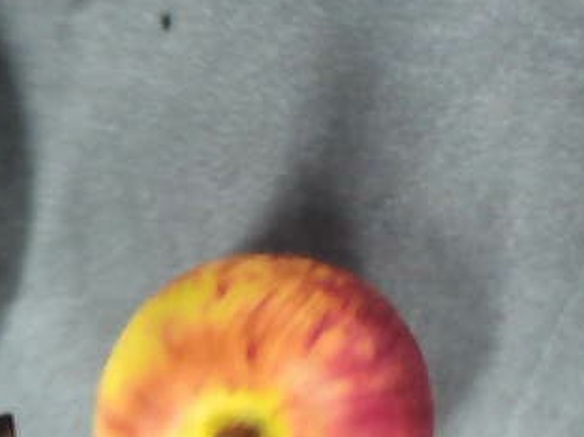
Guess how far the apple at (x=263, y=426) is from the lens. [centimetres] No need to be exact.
16 centimetres

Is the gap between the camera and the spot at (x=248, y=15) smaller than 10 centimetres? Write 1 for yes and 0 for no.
0

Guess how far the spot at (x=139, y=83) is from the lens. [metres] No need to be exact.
0.23 metres

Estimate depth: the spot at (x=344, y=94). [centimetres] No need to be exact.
23 centimetres

